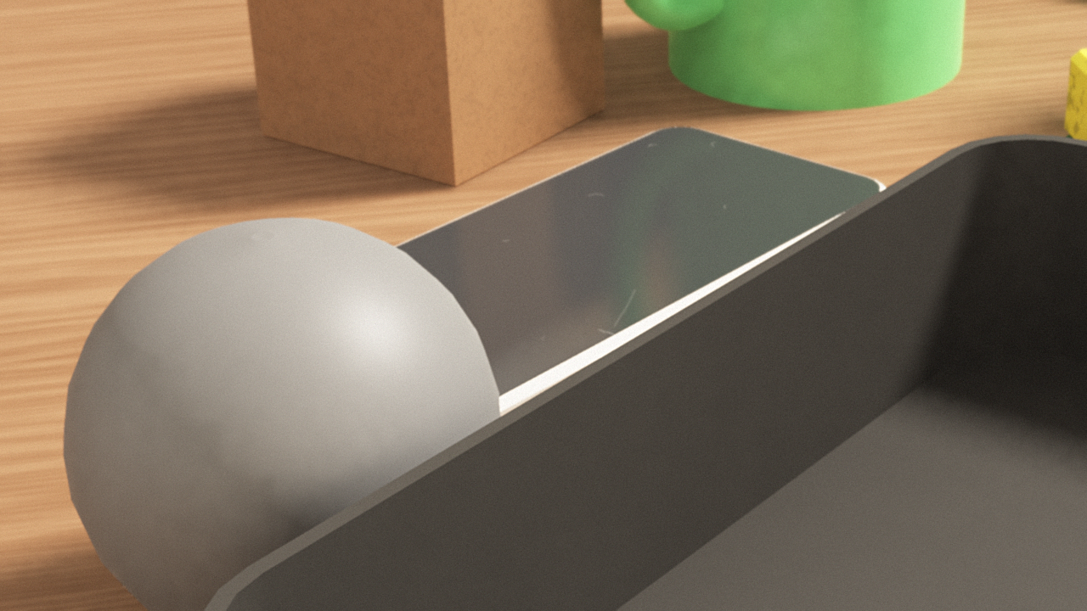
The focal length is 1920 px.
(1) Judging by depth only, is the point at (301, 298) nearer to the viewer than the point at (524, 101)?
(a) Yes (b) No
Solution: a
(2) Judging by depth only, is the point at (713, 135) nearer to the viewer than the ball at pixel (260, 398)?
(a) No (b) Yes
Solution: a
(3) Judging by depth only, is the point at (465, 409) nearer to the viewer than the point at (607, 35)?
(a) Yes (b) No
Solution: a
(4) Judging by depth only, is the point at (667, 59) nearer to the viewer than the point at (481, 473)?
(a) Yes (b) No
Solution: b
